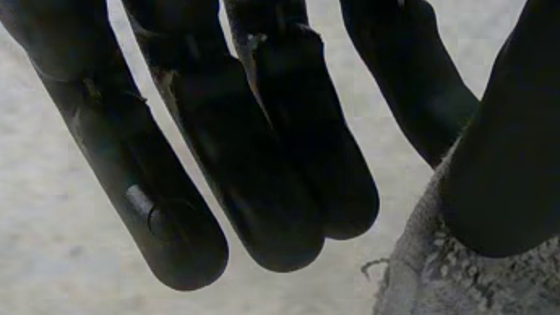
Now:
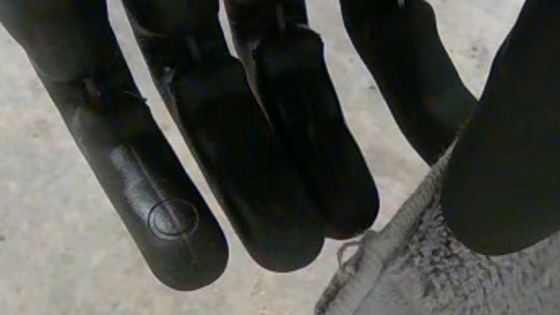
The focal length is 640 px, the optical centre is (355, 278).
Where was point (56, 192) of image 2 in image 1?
out of view
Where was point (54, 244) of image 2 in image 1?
out of view
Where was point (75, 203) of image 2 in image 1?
out of view
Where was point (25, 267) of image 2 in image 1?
out of view
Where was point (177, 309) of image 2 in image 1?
out of view
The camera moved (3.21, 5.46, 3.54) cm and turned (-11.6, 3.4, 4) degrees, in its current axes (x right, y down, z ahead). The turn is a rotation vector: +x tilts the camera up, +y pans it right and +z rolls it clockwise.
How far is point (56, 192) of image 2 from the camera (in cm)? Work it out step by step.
In image 1: out of view, so can't triangulate
Depth by eye ≈ 62.0 cm
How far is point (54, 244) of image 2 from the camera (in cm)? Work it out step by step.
In image 1: out of view, so can't triangulate
Depth by eye ≈ 61.9 cm
